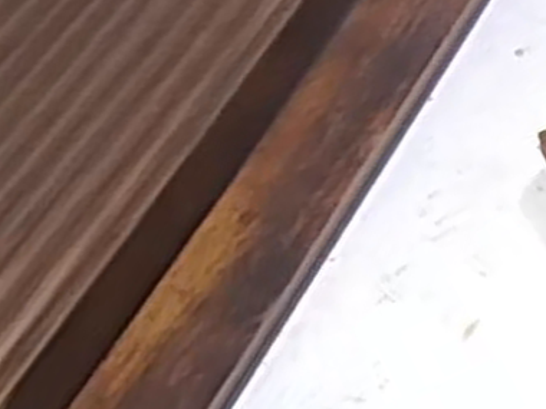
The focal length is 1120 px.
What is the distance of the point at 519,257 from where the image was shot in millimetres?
485

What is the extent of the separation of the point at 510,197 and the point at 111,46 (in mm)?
197

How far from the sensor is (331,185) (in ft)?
1.653

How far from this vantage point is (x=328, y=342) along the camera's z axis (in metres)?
0.480

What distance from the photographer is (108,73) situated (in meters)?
0.520

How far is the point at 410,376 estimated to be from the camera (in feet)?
1.527

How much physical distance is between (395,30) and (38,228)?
19.9 cm

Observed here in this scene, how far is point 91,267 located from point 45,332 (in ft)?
0.101

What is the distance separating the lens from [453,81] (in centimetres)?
54.8

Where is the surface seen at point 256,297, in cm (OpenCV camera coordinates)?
(-0.6, 3.9, 48.1)

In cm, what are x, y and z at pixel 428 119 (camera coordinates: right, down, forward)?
(7.5, -4.1, 53.5)

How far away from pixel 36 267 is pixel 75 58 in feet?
0.367

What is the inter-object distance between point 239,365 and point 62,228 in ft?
0.297

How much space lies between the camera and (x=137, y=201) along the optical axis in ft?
1.568

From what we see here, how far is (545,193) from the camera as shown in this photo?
50.1 centimetres

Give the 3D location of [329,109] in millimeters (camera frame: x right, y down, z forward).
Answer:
(27, -45, 532)

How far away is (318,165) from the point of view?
0.512 meters

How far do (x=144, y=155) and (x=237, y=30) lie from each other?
77 millimetres
